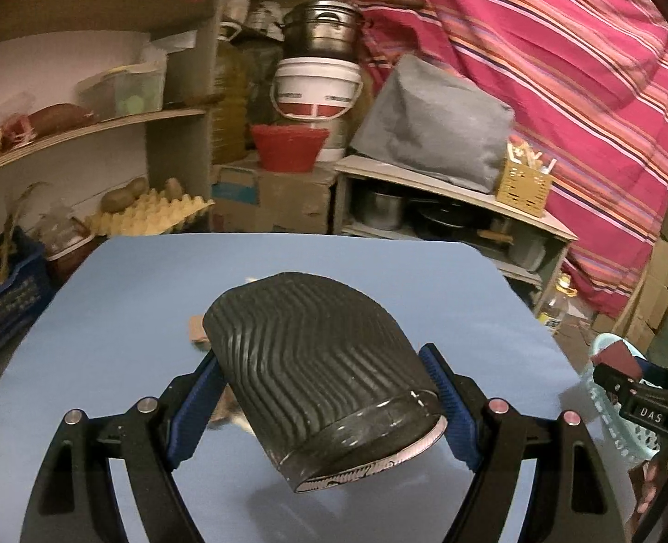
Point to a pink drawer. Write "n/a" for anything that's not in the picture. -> n/a
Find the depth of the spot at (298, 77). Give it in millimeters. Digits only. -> 779
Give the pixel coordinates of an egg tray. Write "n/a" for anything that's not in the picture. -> (152, 211)
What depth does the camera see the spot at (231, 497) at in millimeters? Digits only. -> 144
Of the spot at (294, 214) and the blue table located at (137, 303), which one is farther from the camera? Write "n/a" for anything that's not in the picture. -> spot at (294, 214)
